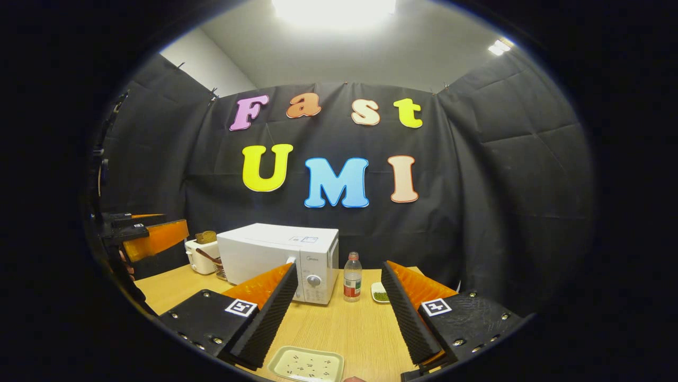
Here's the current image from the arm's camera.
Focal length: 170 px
What distance is point (377, 68) from the camera at, in inches? Format: JSON
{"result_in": 63.5}
Point (263, 139) to point (377, 68), how far, in inches? Format: JSON
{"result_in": 75.8}
How much distance separates the camera from point (263, 139), in inches? Format: JSON
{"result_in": 36.3}
Q: distance between point (414, 155) and point (348, 105), in inches? Format: JSON
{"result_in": 20.9}
Checking: how far is point (414, 191) from my camera right now, in inches? Format: JSON
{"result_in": 34.3}
Say the depth of point (348, 105). I need it in inches. Format: JSON
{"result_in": 36.6}
What's the range from the camera to point (249, 124), in inches? Format: JSON
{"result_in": 36.1}
please estimate depth for point (342, 158)
I need it in inches. Format: JSON
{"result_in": 35.8}
